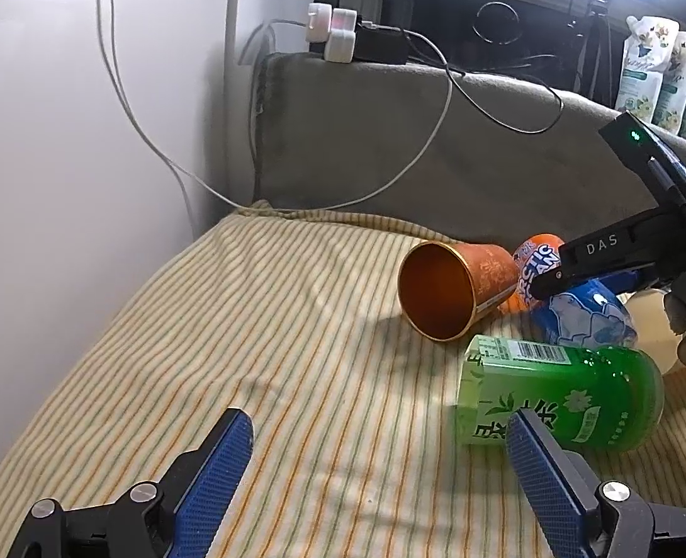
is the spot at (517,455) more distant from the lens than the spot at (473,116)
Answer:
nope
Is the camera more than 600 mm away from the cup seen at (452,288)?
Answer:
nope
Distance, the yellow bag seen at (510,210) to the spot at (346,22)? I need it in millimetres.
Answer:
not in this picture
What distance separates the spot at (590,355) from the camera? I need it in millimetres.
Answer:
about 178 mm
